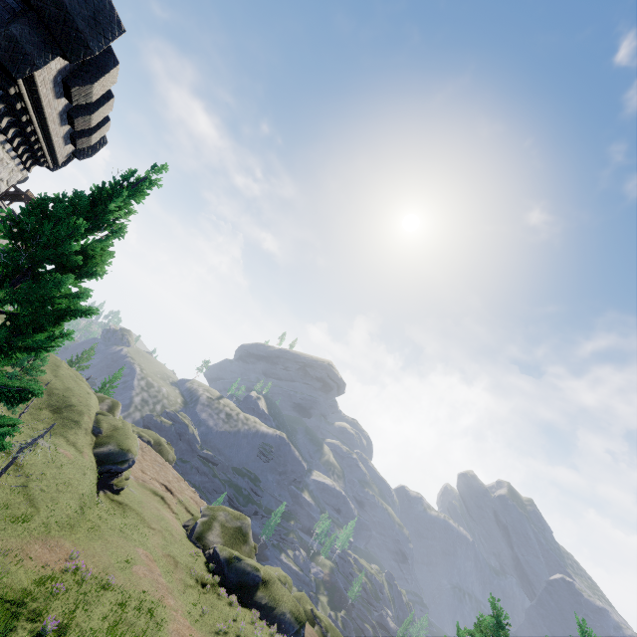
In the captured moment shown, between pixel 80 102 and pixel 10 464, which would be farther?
pixel 10 464

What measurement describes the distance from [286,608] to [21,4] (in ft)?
127

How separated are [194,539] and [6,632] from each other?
86.8 feet

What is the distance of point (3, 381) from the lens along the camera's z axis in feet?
23.7

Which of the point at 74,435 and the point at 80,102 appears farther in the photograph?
the point at 74,435

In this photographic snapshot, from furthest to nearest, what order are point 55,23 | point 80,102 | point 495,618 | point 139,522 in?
point 139,522, point 495,618, point 80,102, point 55,23

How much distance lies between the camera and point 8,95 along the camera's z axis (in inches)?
359

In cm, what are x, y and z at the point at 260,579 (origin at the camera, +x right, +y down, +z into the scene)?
(-555, 2489, 3034)

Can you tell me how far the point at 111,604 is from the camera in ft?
61.7

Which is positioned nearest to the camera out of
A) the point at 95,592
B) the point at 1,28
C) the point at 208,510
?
the point at 1,28

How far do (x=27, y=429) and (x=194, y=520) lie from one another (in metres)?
23.4

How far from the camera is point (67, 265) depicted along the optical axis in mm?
6938

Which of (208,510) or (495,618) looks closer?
(495,618)

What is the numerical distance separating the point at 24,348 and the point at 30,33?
25.0ft

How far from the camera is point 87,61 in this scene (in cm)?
998

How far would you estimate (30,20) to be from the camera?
7.54 meters

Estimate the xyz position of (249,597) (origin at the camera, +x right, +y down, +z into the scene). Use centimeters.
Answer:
(-628, 2534, 2891)

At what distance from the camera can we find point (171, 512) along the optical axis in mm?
42906

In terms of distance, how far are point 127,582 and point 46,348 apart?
22534 millimetres

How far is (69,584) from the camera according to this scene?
1806 cm

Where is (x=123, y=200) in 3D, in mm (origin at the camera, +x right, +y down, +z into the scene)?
(-4728, -2866, 7738)

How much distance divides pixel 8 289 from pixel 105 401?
50.6 metres

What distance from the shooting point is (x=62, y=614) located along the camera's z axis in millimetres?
15453
